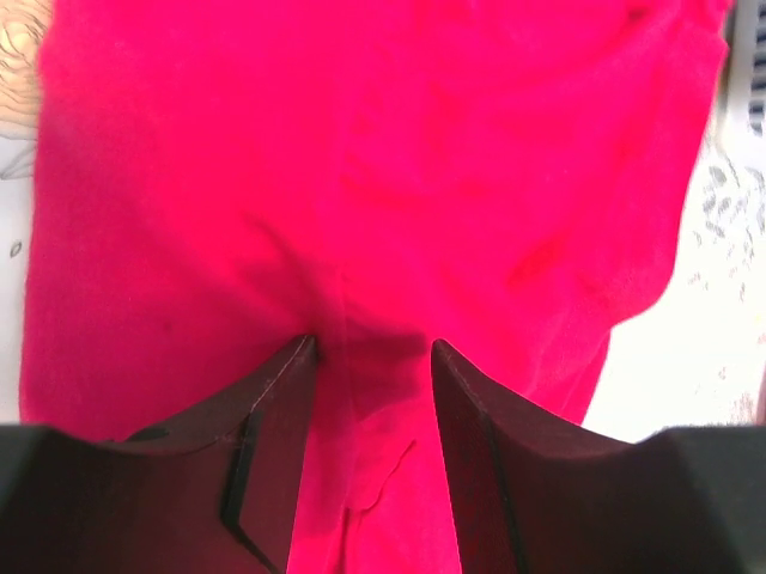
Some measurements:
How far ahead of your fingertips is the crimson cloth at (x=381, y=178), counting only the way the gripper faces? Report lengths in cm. In the pointing direction, the distance still to close between the jaws and the crimson cloth at (x=381, y=178) is 4.0 cm.
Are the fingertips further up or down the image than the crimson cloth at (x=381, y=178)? In the image, the fingertips appear further down.
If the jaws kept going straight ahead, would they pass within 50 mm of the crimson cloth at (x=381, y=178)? Yep.
